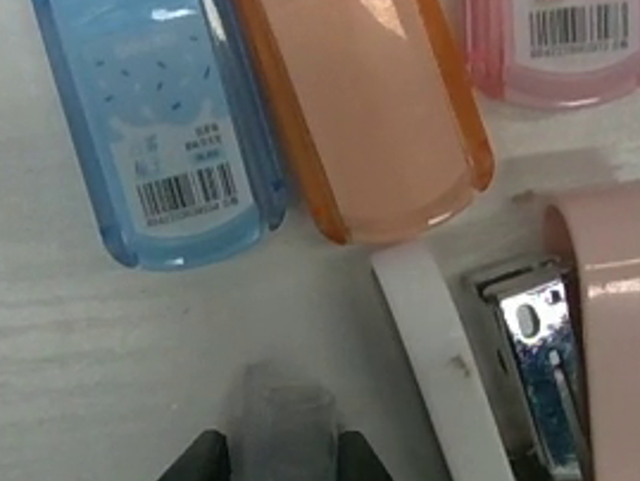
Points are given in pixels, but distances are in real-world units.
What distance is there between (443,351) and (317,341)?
1.18 inches

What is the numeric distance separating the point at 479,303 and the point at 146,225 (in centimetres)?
4.8

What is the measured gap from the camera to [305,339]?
0.146 meters

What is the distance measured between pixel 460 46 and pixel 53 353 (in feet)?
0.254

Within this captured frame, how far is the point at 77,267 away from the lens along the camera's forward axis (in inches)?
5.63

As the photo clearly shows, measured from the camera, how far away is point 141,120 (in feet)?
0.413

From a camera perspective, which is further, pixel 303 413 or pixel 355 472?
pixel 303 413

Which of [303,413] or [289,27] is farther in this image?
[303,413]

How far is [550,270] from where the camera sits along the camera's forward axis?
128 millimetres

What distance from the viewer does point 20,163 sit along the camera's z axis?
0.459ft

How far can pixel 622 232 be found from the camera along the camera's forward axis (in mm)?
124

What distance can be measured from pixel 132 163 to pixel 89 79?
1.2cm

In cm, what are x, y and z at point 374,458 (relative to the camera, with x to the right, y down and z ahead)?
(0.8, 3.1, 13.2)

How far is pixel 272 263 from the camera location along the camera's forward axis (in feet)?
0.471

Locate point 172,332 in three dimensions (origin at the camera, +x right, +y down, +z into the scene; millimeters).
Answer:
(-23, 14, 145)

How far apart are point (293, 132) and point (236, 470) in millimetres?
57

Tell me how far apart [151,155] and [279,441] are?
52 mm

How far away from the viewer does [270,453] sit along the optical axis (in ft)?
0.490

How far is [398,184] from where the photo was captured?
0.421 feet

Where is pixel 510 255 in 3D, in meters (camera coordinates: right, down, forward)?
(0.028, 0.002, 0.139)

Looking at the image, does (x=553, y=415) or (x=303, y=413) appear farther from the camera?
(x=303, y=413)
